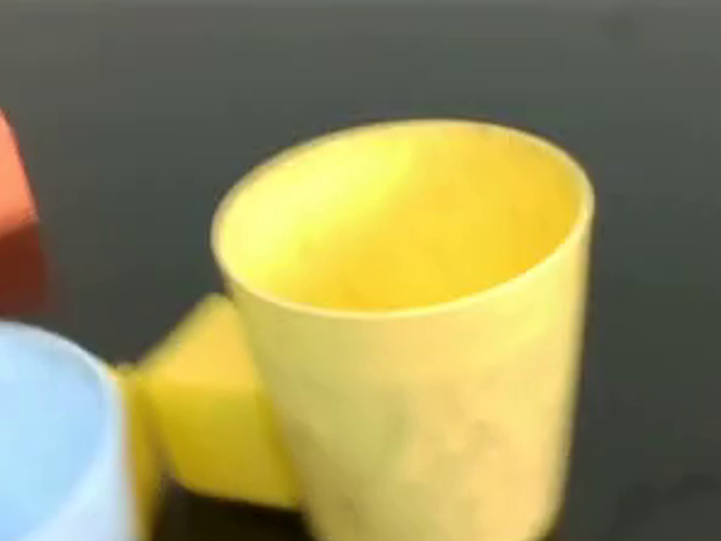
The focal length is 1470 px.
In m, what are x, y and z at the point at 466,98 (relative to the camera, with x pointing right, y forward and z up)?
(0.036, 0.506, 0.059)

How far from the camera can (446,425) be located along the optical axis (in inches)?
11.02

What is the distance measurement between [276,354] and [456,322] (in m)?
0.037

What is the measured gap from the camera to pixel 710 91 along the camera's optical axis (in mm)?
491

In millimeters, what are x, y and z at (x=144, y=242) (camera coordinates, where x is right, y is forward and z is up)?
(-65, 445, 8)

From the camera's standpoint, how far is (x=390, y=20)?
1.848 ft

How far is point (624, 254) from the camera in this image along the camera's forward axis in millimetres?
416

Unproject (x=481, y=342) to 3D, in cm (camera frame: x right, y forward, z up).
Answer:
(2.2, 26.9, -1.3)

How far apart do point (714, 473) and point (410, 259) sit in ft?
0.281

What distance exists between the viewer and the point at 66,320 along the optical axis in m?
0.414

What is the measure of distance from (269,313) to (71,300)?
0.536ft

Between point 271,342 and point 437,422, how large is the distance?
3.5 cm

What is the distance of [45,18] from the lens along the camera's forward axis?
23.32 inches

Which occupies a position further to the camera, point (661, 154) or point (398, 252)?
point (661, 154)

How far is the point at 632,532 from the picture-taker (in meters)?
0.324

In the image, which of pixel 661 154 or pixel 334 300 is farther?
pixel 661 154

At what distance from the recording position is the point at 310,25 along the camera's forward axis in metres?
0.566

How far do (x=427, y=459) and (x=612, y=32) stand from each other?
29.0 cm

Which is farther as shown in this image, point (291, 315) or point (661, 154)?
point (661, 154)

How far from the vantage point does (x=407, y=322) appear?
0.263m

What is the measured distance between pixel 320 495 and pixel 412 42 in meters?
0.277
